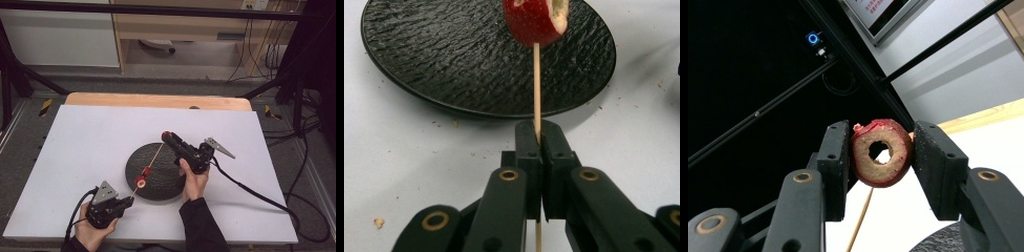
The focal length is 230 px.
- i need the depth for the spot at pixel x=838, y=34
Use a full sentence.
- The camera sees the spot at pixel x=838, y=34 at a depth of 1.54m.
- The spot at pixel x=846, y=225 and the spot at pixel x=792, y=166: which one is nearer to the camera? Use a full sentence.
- Depth-wise, of the spot at pixel x=846, y=225 and the spot at pixel x=792, y=166, the nearer is the spot at pixel x=846, y=225.
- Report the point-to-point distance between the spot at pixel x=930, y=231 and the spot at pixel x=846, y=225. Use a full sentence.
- In the real scene, the spot at pixel x=930, y=231 and the spot at pixel x=846, y=225 are separated by 0.20m, point to point.
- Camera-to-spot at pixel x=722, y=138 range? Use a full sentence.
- The camera is separated from the spot at pixel x=722, y=138 by 1.18m.
